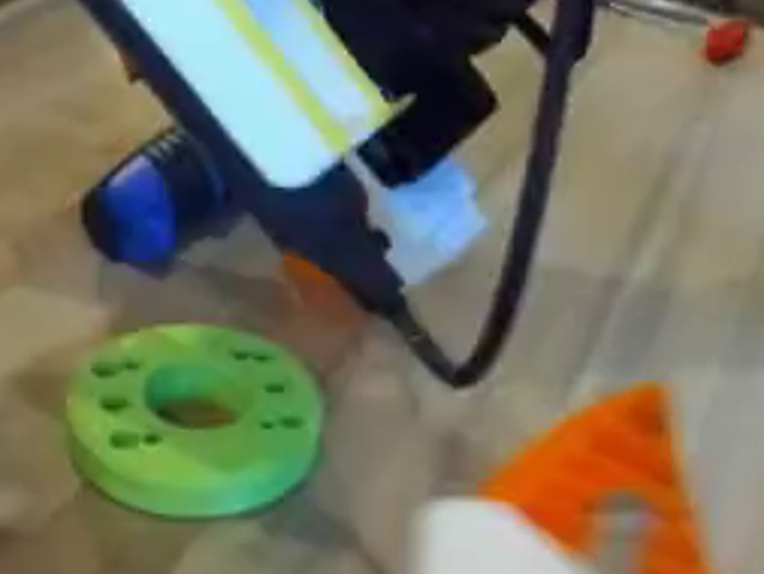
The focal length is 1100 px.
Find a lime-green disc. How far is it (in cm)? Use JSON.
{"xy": [191, 397], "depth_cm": 41.2}
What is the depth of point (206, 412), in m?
0.408
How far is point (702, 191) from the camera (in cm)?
64.8
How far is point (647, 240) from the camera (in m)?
0.588
